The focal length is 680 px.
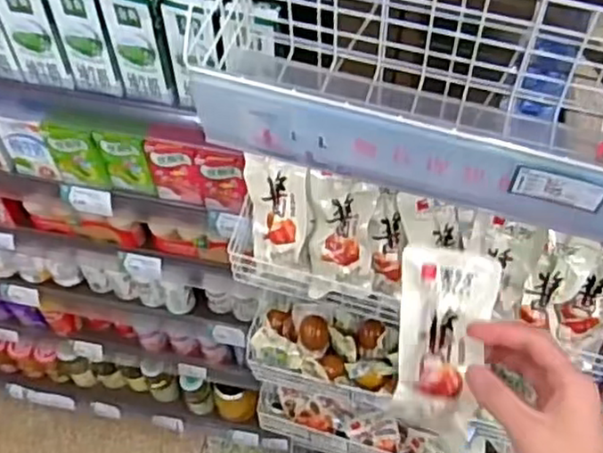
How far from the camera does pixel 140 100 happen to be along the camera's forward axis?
78.2cm

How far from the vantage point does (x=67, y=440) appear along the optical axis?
5.418 ft

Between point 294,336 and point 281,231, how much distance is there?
25.4 centimetres

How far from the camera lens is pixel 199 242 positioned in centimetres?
102.1

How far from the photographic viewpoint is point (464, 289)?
51.0 cm

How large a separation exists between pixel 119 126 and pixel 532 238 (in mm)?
494

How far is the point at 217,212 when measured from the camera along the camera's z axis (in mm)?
915

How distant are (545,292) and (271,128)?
337mm

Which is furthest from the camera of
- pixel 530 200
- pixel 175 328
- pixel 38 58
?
pixel 175 328

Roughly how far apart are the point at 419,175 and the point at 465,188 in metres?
0.035

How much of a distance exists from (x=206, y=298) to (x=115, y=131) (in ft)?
1.489

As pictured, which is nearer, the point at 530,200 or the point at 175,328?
the point at 530,200

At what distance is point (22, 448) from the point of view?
5.370 ft

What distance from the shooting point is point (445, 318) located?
51.5 centimetres

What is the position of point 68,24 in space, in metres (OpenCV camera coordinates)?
(-0.236, -0.207, 0.719)

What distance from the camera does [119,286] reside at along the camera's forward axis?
1.222m

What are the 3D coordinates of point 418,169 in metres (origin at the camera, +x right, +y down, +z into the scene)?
(0.084, -0.041, 0.483)

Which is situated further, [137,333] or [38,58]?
[137,333]

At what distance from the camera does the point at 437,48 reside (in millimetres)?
528

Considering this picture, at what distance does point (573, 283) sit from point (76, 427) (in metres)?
1.341

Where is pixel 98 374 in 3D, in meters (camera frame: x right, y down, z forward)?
(-0.428, 0.314, 1.520)

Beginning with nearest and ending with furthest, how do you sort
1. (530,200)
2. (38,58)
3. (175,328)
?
(530,200) → (38,58) → (175,328)
